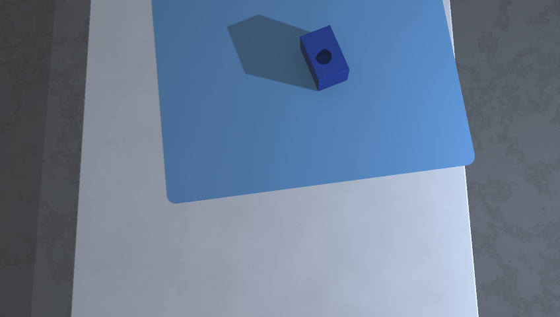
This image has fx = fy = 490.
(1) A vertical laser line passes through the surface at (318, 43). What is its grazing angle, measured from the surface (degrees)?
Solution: 90
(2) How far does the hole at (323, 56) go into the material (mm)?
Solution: 19
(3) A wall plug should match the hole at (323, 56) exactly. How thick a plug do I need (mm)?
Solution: 22
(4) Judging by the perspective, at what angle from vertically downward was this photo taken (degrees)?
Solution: 12
